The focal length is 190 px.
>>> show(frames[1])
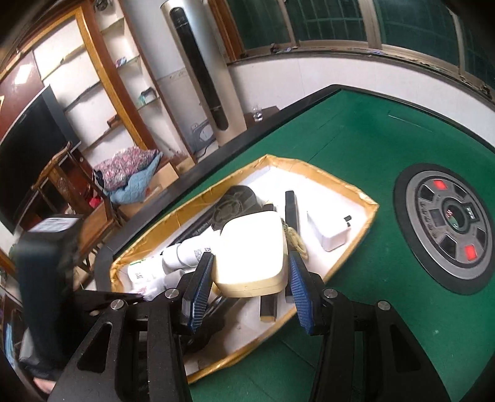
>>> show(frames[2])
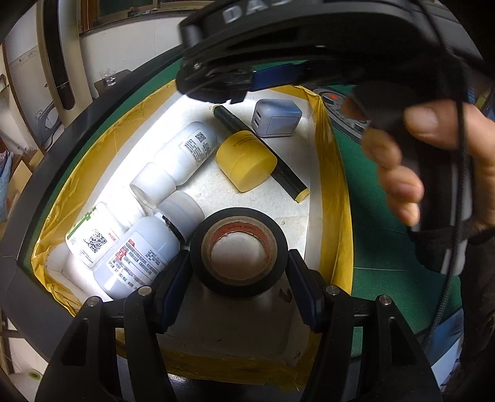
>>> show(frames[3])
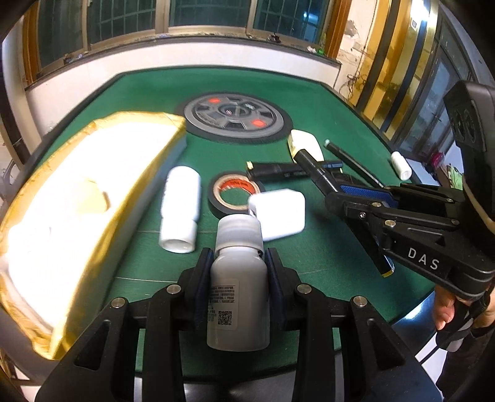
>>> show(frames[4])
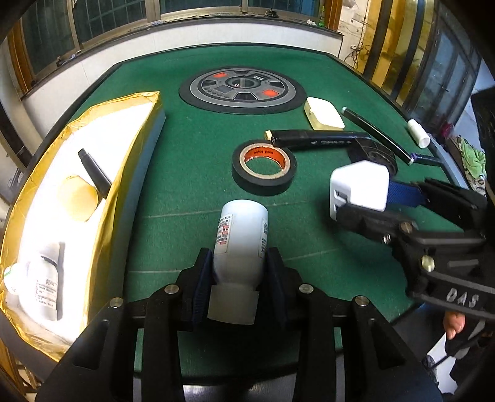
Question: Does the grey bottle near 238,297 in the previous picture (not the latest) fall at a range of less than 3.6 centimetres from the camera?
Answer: no

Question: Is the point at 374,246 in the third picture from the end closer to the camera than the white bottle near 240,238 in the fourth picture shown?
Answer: no

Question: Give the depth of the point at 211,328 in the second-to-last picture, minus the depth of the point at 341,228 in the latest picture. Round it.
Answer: -7 centimetres

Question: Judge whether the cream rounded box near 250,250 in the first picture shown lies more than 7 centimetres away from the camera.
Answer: yes

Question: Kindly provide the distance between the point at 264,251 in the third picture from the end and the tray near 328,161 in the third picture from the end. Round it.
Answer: 10 centimetres

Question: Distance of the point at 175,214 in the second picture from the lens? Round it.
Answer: 11 centimetres

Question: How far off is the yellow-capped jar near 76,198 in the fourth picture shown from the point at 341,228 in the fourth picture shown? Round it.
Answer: 24 centimetres

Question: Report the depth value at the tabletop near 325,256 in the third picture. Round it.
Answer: 18 centimetres

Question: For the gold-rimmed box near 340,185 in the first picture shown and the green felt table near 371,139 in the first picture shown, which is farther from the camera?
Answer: the green felt table

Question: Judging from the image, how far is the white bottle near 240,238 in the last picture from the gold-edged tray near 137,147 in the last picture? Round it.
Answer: 12 centimetres

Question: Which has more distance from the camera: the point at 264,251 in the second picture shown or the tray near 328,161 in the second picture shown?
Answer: the tray near 328,161 in the second picture shown

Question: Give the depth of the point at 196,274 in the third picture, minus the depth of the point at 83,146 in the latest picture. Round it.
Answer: -11 centimetres

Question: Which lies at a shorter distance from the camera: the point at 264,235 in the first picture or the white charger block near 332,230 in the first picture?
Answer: the point at 264,235 in the first picture

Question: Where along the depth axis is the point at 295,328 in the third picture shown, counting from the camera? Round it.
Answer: 7 centimetres

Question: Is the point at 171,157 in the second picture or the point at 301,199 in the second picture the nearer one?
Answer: the point at 171,157 in the second picture

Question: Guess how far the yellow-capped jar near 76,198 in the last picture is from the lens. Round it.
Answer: 13 centimetres

